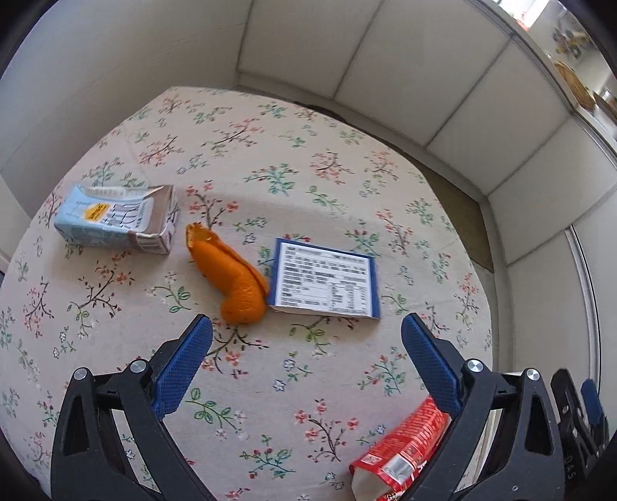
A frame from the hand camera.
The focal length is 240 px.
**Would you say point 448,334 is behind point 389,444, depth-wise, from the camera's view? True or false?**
True.

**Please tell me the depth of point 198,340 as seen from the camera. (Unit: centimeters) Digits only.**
9.0

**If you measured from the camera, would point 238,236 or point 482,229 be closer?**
point 238,236

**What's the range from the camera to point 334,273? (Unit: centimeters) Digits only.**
19.5

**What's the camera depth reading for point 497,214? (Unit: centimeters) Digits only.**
77.1

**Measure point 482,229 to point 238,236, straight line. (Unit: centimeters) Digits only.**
105.9

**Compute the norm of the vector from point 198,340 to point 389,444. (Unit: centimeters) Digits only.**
15.0

